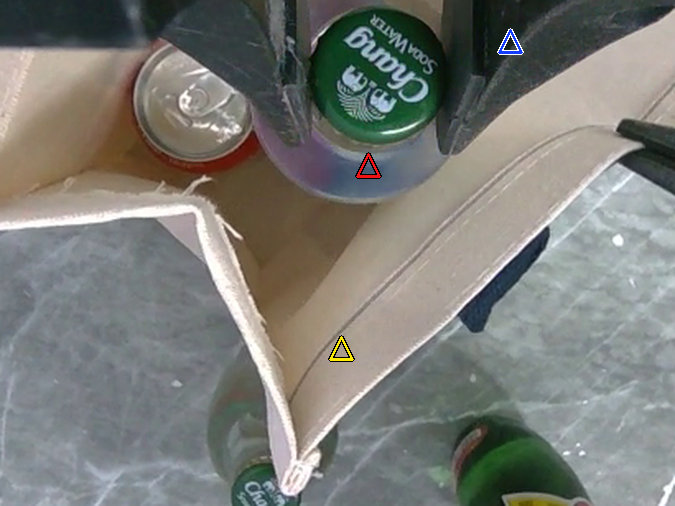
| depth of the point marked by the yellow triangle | 7.2 inches |
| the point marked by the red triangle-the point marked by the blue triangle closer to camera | the point marked by the blue triangle |
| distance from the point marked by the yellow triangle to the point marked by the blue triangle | 4.6 inches |
